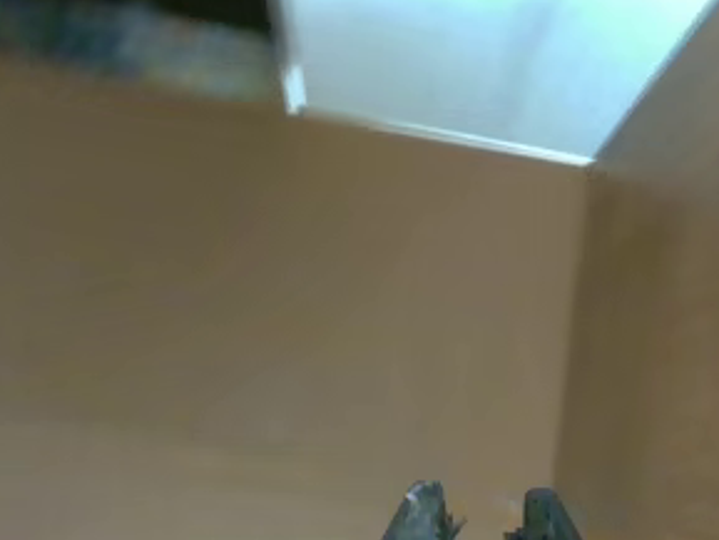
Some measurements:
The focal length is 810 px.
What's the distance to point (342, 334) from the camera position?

92.6cm

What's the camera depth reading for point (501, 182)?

97.0cm

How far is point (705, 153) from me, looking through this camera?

57.1cm

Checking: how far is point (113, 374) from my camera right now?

91.9cm

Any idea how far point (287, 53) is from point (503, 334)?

39.2cm

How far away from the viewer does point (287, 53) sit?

87.8cm

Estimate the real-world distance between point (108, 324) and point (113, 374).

5.5cm

